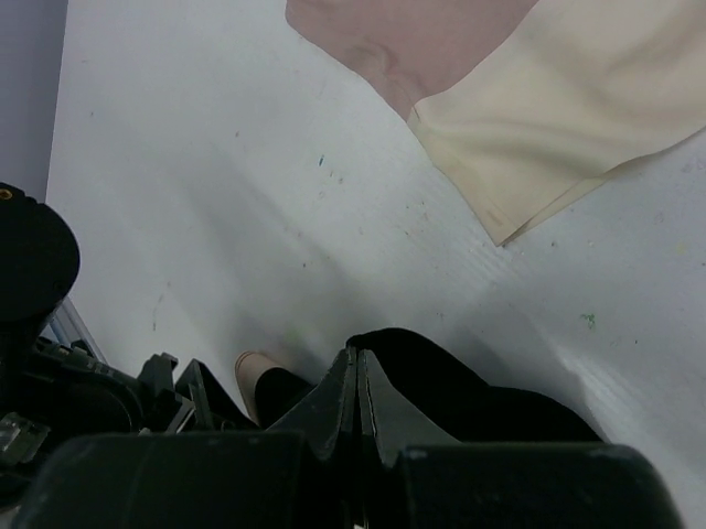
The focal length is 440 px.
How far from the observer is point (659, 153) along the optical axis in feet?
0.499

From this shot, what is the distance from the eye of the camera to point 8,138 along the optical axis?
499 mm

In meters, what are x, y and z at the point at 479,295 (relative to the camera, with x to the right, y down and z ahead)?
(0.055, 0.011, 0.202)

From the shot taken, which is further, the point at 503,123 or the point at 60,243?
the point at 503,123

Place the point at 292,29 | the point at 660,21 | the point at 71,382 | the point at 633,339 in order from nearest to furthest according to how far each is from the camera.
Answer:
1. the point at 660,21
2. the point at 633,339
3. the point at 71,382
4. the point at 292,29

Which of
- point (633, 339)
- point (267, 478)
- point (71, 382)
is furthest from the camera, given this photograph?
point (71, 382)

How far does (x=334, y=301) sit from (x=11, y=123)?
1.600ft

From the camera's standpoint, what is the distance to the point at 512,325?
0.194 metres

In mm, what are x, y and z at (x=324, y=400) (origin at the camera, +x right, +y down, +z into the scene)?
(-8, 28, 94)

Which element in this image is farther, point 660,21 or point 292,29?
point 292,29

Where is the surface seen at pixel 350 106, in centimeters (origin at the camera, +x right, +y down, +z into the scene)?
(-0.6, -8.7, 22.7)

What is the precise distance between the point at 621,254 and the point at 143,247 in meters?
0.368

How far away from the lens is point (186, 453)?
1.29 inches

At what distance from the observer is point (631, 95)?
151 millimetres

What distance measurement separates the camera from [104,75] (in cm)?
37.8

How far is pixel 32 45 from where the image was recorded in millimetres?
453

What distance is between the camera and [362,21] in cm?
20.7

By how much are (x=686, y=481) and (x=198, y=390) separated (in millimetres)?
219

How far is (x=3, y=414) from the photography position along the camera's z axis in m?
0.174

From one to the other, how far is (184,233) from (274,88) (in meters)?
0.144

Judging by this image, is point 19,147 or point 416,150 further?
point 19,147

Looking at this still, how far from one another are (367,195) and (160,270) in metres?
0.233
